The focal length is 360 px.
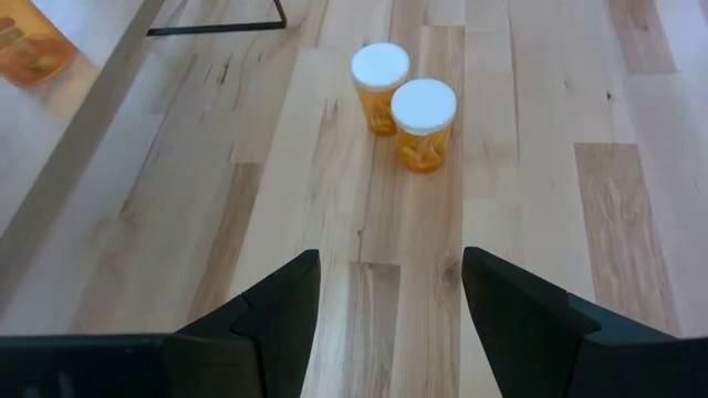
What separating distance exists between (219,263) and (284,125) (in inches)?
5.64

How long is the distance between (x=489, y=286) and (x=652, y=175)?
268mm

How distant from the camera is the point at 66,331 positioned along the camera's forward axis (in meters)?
0.287

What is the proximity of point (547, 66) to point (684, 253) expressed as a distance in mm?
191

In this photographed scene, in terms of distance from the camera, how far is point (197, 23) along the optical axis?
44.4 centimetres

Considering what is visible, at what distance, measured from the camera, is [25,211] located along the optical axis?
15.9cm

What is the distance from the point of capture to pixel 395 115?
0.250 m

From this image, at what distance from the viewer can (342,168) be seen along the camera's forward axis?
1.037 ft

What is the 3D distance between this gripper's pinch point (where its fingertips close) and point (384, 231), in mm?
175

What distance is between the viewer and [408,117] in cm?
24.7

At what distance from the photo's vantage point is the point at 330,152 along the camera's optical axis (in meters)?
0.326

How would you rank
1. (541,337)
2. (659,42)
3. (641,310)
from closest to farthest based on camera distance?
(541,337)
(641,310)
(659,42)

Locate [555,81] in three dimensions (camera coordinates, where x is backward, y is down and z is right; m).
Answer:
(-0.323, -0.111, 0.180)

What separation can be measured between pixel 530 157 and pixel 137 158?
370 mm

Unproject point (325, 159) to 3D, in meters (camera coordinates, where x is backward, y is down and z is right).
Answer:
(-0.323, -0.040, -0.029)

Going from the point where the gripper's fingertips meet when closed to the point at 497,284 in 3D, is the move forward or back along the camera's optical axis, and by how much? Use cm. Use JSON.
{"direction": "back", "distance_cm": 2.5}

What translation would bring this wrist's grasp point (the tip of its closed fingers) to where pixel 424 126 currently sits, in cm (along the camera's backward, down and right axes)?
(-13.3, -7.1, 3.5)

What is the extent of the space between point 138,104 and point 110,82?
0.748 feet

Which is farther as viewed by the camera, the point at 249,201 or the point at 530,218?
the point at 249,201

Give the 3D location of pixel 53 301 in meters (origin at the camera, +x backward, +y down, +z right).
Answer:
(-0.301, 0.083, -0.258)

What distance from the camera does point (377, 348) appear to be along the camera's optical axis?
0.246 m

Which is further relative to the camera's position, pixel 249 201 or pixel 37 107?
pixel 249 201

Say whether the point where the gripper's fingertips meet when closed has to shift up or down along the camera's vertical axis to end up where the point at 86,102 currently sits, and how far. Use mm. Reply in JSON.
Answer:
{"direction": "up", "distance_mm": 72}

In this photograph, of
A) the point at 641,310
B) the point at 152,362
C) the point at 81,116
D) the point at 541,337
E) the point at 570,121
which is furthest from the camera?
the point at 570,121

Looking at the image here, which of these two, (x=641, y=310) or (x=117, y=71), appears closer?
(x=117, y=71)

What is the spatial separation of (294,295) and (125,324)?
0.276 meters

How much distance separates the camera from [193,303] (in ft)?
0.922
